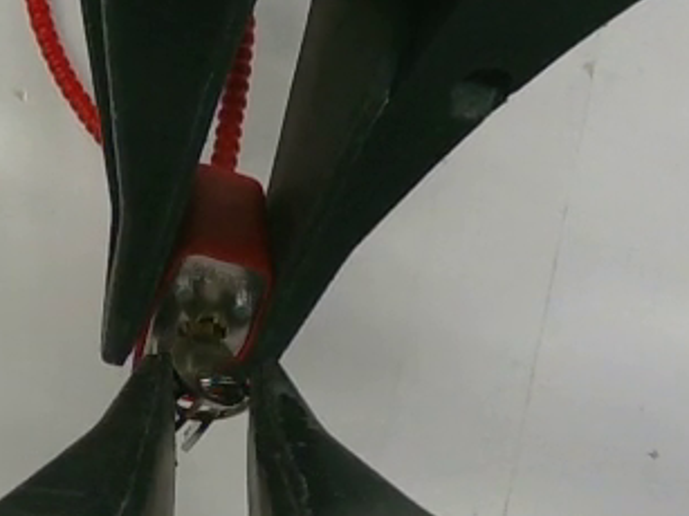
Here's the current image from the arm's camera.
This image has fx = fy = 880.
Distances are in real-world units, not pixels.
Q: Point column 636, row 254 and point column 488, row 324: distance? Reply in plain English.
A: Straight-line distance, point column 636, row 254 to point column 488, row 324: 6.2 cm.
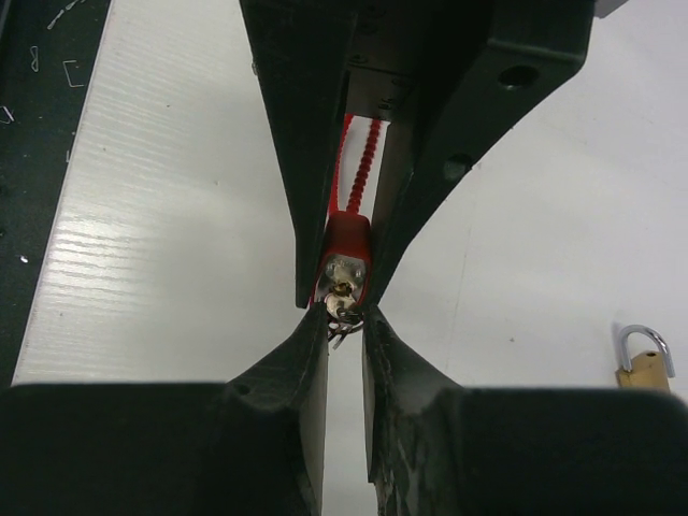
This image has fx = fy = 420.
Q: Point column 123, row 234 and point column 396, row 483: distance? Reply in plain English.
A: Straight-line distance, point column 123, row 234 to point column 396, row 483: 19.2 cm.
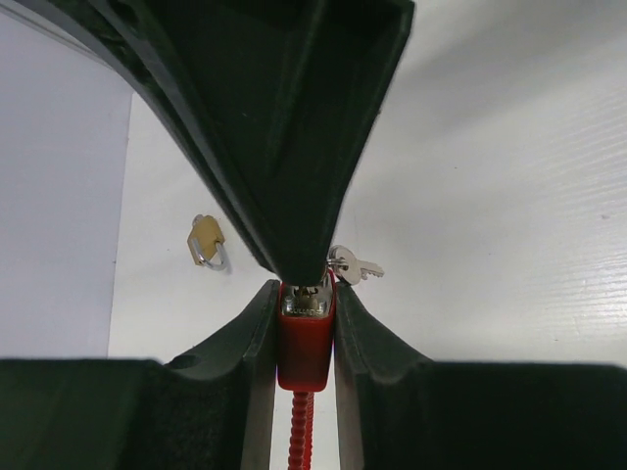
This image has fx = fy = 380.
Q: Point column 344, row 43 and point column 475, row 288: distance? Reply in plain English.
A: Straight-line distance, point column 344, row 43 to point column 475, row 288: 20.9 cm.
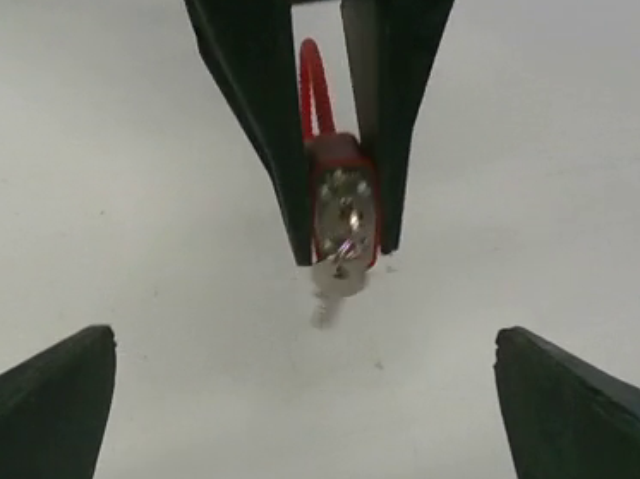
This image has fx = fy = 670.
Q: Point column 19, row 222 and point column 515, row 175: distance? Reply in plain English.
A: Straight-line distance, point column 19, row 222 to point column 515, row 175: 31.3 cm.
